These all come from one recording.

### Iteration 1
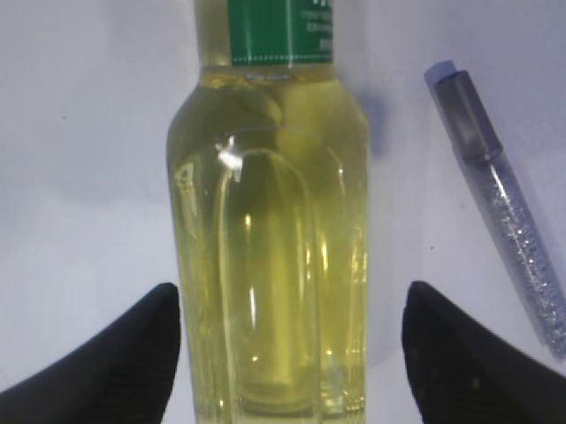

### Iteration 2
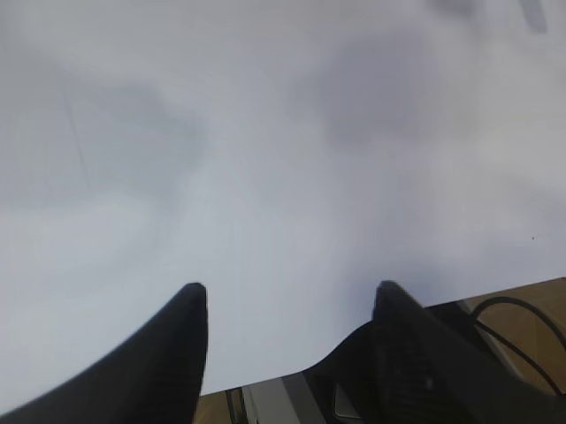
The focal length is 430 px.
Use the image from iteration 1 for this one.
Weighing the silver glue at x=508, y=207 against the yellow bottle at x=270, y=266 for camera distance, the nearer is the yellow bottle.
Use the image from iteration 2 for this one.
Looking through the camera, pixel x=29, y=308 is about 23.8 centimetres away.

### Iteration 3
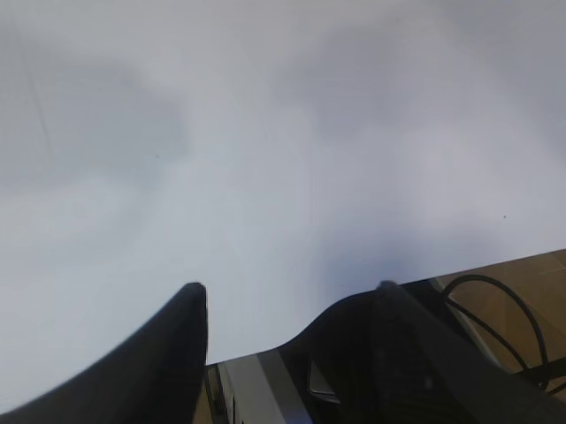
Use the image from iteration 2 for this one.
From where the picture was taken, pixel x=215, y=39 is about 23.6 centimetres away.
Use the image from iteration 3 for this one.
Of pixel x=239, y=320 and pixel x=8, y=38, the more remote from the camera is pixel x=239, y=320.
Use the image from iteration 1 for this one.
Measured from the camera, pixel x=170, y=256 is 18.8 centimetres away.
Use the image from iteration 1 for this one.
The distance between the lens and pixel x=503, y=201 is 16.4 centimetres.
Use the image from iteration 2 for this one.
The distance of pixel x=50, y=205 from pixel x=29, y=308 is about 5.8 centimetres.
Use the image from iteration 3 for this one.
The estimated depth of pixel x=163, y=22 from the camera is 22.4 centimetres.
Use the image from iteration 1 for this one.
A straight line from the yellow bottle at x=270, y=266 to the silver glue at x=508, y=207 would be 9.8 centimetres long.
